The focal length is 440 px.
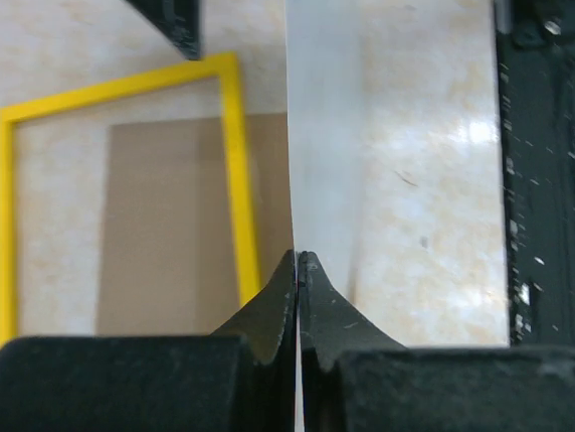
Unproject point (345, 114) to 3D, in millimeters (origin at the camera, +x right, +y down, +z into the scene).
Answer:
(65, -114, 483)

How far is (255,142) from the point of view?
0.501 metres

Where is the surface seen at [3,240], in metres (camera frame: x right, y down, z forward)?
(-0.361, 0.030, 0.560)

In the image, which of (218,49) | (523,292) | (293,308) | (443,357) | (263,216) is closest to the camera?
(443,357)

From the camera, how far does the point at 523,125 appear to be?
1.427ft

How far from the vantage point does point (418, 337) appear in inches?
17.24

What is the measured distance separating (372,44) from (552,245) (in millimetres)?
285

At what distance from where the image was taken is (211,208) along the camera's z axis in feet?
1.653

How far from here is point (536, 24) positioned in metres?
0.437

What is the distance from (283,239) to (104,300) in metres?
0.231

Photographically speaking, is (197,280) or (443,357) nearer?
(443,357)

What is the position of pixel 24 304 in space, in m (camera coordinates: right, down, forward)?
(-0.329, 0.110, 0.552)

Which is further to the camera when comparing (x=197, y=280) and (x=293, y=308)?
(x=197, y=280)

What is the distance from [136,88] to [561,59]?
1.589 feet

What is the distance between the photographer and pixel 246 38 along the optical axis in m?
0.523

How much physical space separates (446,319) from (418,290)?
0.128ft

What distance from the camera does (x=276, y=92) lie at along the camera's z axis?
1.658ft

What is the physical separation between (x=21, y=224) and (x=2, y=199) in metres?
0.041

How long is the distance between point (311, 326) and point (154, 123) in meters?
0.499

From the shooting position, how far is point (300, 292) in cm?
11.1

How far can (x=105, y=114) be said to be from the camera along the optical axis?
1.826 feet

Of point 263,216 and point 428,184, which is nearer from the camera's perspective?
point 428,184

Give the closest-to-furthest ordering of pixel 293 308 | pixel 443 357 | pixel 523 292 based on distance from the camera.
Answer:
pixel 443 357 → pixel 293 308 → pixel 523 292
